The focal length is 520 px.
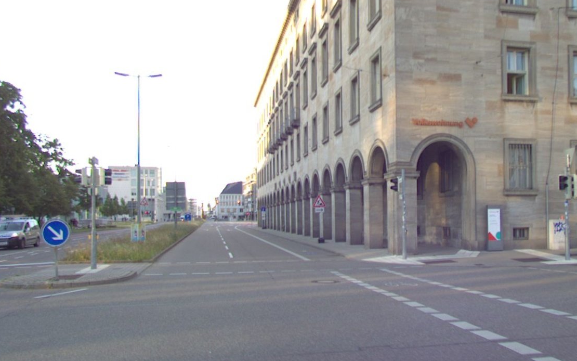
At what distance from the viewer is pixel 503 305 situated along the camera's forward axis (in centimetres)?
883

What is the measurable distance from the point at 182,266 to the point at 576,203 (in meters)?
17.3

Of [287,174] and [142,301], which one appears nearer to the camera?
[142,301]

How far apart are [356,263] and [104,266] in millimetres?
9257

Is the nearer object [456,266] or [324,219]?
[456,266]

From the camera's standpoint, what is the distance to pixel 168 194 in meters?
55.4

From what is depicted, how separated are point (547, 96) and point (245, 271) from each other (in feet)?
51.3

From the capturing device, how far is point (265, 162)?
7433 centimetres

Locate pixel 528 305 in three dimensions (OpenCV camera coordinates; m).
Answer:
(4.20, 2.11, 8.67)

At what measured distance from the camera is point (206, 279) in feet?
48.1

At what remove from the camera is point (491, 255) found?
20702 mm

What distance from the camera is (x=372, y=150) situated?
2455cm

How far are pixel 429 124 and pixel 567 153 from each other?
676cm

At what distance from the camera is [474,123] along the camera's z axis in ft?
72.0

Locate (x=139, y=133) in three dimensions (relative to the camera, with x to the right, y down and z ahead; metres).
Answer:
(-7.56, -2.31, 27.34)

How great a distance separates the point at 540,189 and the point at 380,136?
7456mm

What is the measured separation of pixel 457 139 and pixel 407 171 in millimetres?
2679

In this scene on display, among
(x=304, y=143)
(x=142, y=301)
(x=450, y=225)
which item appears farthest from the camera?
(x=304, y=143)

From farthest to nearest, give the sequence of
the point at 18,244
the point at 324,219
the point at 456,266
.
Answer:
the point at 324,219 > the point at 18,244 > the point at 456,266

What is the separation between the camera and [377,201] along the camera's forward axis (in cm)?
2517

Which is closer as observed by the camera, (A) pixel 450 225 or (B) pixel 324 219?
(A) pixel 450 225

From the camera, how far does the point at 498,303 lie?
9.08 m

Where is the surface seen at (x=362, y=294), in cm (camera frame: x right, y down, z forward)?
(159, 235, 1087)
